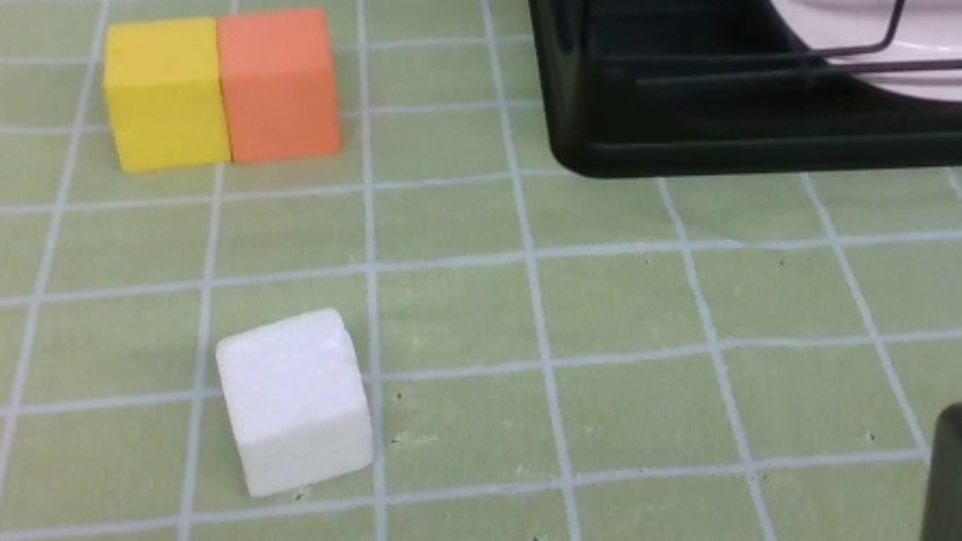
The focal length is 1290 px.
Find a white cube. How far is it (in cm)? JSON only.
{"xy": [296, 398], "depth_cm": 33.4}
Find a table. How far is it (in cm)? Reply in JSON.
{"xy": [708, 349], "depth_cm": 38.8}
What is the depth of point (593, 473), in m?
0.352
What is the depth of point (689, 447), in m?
0.360
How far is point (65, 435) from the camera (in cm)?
36.0
